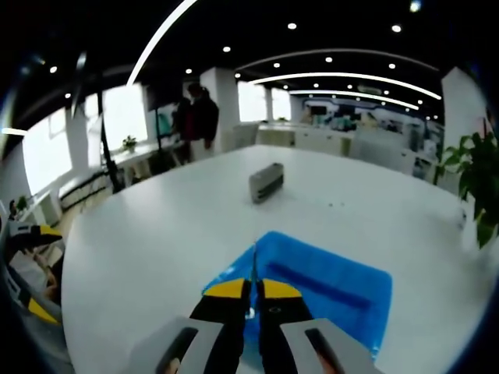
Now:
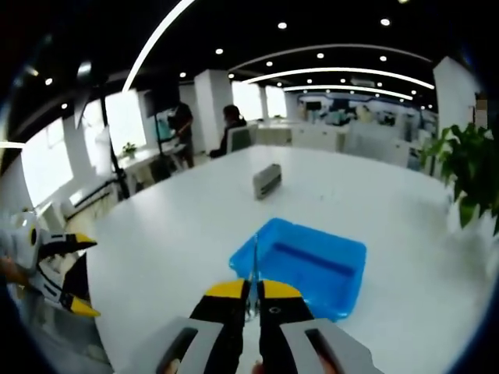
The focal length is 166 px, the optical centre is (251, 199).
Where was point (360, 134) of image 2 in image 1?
[366, 140]
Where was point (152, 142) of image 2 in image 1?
[152, 136]
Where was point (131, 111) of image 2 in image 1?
[133, 104]
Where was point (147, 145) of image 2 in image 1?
[148, 139]
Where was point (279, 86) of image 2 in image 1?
[285, 88]
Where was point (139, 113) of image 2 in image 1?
[142, 107]
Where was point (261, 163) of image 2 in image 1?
[261, 162]
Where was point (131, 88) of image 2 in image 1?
[136, 81]
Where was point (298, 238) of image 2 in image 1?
[300, 258]
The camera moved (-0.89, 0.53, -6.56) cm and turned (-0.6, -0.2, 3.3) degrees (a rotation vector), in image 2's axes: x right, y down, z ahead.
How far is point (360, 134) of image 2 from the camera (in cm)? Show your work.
Match in image 1: (366, 140)
Lens distortion: too large to triangulate
Depth by eye ≈ 112.1 cm
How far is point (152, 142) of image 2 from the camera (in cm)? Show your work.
Match in image 1: (152, 136)
Lens distortion: too large to triangulate
Depth by eye ≈ 384.7 cm
